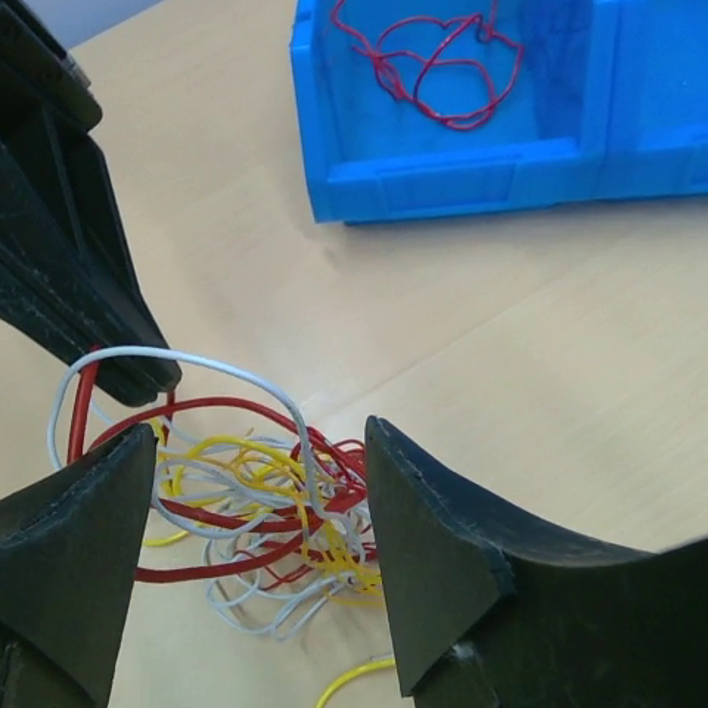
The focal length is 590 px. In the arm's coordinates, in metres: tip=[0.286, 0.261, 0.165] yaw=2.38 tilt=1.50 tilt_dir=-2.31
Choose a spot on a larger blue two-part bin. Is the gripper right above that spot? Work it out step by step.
Larger blue two-part bin: pixel (382, 162)
Going straight down, the gripper lands at: (330, 574)
Gap right in the picture ≈ 0.048 m
Gap up in the picture ≈ 0.199 m
Picture right, in the arm's axes = (cos(yaw), sin(yaw)) = (cos(2.38), sin(2.38)) = (-0.724, 0.690)
Picture up, in the arm's axes = (-sin(yaw), cos(yaw)) = (-0.690, -0.724)
Move = gap right · picture right + gap up · picture up = 0.048 · (-0.724, 0.690) + 0.199 · (-0.690, -0.724) = (-0.172, -0.111) m
Goal = tip + move = (0.286, 0.261) + (-0.172, -0.111) = (0.114, 0.150) m
Length of the move = √((-0.172)² + (-0.111)²) = 0.205 m
Lined up (within 0.02 m)? 0.205 ≥ 0.02, so no
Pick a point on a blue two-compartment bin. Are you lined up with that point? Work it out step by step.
Blue two-compartment bin: pixel (627, 102)
Going straight down, the gripper lands at: (330, 574)
Gap right in the picture ≈ 0.163 m
Gap up in the picture ≈ 0.186 m
Picture right, in the arm's axes = (cos(yaw), sin(yaw)) = (cos(2.38), sin(2.38)) = (-0.724, 0.690)
Picture up, in the arm's axes = (-sin(yaw), cos(yaw)) = (-0.690, -0.724)
Move = gap right · picture right + gap up · picture up = 0.163 · (-0.724, 0.690) + 0.186 · (-0.690, -0.724) = (-0.246, -0.022) m
Goal = tip + move = (0.286, 0.261) + (-0.246, -0.022) = (0.040, 0.239) m
Length of the move = √((-0.246)² + (-0.022)²) = 0.247 m
Lined up (within 0.02 m)? 0.247 ≥ 0.02, so no
